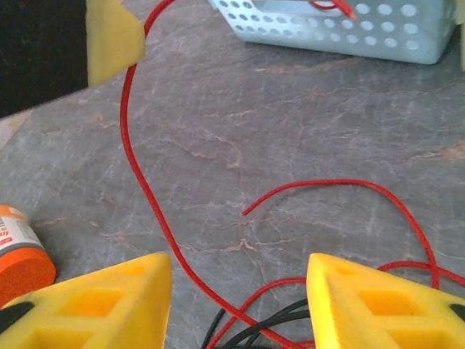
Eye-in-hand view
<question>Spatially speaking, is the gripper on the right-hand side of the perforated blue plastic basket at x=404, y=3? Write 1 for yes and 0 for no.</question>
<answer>0</answer>
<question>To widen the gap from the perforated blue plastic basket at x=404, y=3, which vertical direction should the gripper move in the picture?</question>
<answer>down</answer>
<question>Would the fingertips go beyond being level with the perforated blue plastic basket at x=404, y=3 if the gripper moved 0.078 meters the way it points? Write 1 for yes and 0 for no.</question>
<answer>0</answer>
